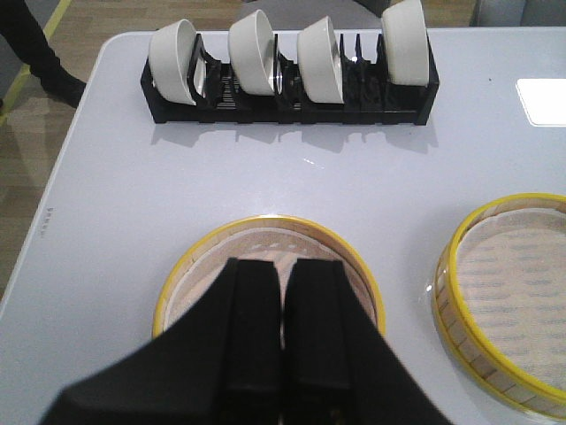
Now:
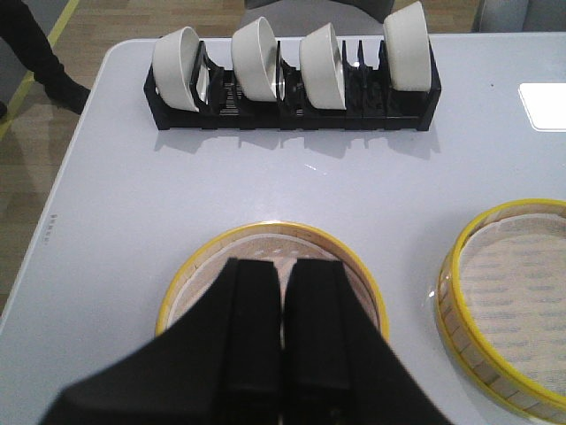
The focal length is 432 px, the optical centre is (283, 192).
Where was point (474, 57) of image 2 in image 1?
[472, 51]
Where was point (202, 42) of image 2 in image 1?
[198, 35]
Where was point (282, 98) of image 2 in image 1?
[280, 92]
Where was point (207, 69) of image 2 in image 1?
[204, 62]
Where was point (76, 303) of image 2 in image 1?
[73, 297]
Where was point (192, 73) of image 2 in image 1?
[189, 66]
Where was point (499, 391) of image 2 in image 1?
[495, 385]
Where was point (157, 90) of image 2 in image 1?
[154, 83]
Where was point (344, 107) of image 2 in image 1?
[342, 101]
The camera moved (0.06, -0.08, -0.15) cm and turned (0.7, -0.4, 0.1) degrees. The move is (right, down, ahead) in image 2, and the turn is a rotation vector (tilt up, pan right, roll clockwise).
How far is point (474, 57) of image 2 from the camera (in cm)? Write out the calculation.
Same point in image 1: (472, 51)
Lens distortion: small
Corrected for the turn = (472, 51) rotated by (-0.7, 0.4, -0.1) degrees = (475, 56)
Parallax in x = 475 - 474 = 1 px, too small to triangulate
Depth by eye: about 73.7 cm
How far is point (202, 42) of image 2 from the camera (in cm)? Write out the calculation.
Same point in image 1: (198, 35)
Lens distortion: small
Corrected for the turn = (198, 35) rotated by (-0.7, 0.4, -0.1) degrees = (201, 41)
Parallax in x = 201 - 202 = -1 px, too small to triangulate
Depth by eye: about 66.3 cm
